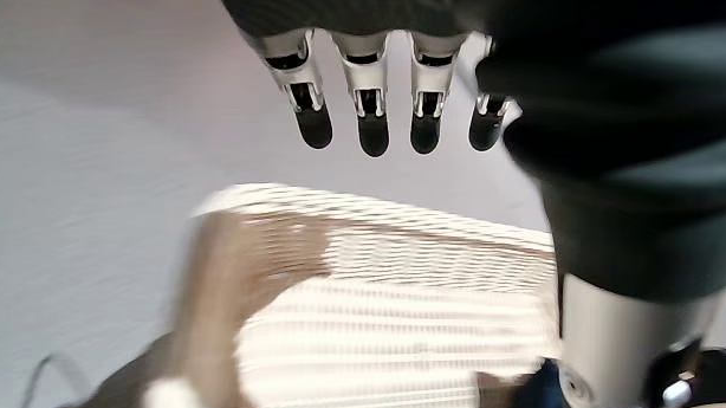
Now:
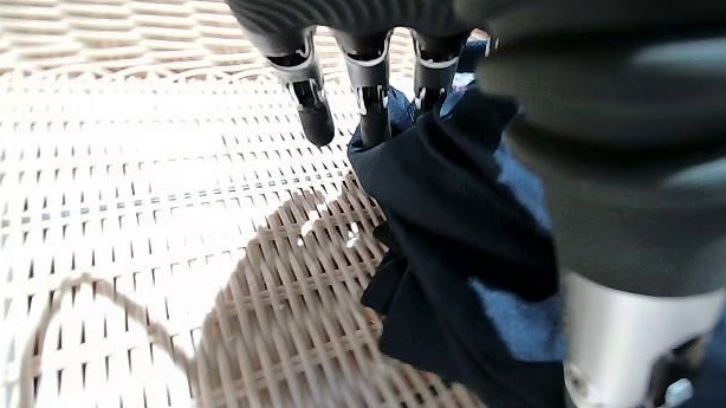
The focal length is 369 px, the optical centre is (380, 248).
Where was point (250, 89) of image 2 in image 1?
[404, 292]
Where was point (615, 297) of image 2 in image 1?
on the gripper
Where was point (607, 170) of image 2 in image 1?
on the gripper
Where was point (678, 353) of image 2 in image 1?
on the gripper
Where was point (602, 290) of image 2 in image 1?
on the gripper
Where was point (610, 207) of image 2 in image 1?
on the gripper
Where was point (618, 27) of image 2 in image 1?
on the gripper
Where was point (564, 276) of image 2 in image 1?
on the gripper
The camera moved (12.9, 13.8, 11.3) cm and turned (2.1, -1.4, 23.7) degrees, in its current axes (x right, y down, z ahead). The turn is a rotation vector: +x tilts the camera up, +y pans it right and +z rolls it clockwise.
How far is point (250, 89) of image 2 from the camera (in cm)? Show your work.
In image 1: (404, 292)
Lens distortion: small
Corrected for the turn = (404, 292) rotated by (-2.1, 1.4, -23.7) degrees = (431, 290)
Disparity in y = 290 - 89 = 201 px
Pixels from centre = 290 - 248 = 42 px
Depth = (focal length × move down - pixels from centre × move ahead) / disparity = (369 × 13.8 - 42 × 11.3) / 201 = (5092.2 - 474.6) / 201 = 4617.6 / 201 = 23.0 cm
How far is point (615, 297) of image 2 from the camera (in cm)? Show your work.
In image 1: it moves with the camera, so can't triangulate
Depth ≈ 6.2 cm
